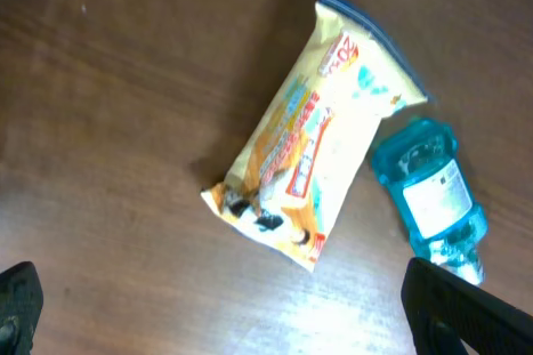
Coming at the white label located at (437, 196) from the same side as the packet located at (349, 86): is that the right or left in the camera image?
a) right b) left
b)
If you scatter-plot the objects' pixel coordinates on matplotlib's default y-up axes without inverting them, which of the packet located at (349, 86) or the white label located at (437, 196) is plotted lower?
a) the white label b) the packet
b)
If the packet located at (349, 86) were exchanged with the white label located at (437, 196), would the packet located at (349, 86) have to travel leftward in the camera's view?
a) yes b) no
b)
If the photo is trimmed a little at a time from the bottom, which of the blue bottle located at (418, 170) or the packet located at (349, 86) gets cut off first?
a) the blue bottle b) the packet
a)
